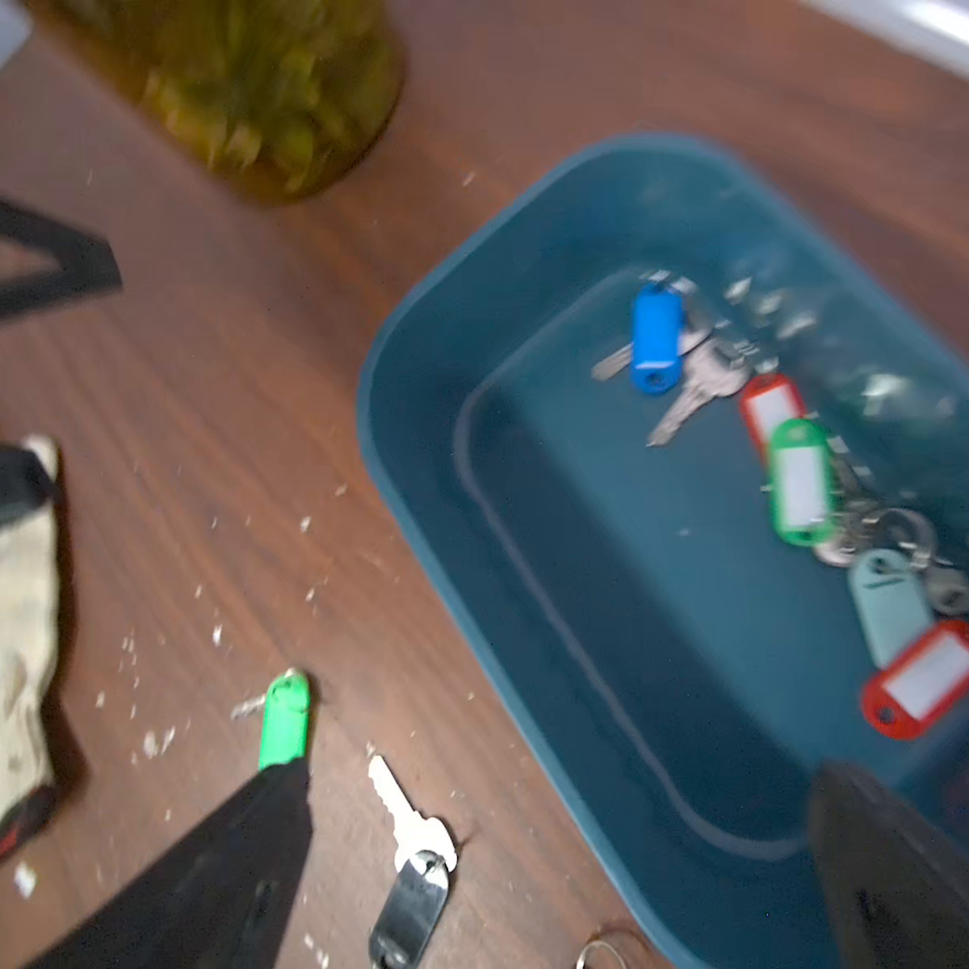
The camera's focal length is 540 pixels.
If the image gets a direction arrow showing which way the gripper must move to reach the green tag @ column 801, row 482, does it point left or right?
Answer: right
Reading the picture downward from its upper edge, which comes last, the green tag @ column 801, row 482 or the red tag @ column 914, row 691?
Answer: the red tag
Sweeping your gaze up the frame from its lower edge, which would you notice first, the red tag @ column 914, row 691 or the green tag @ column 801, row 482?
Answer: the red tag
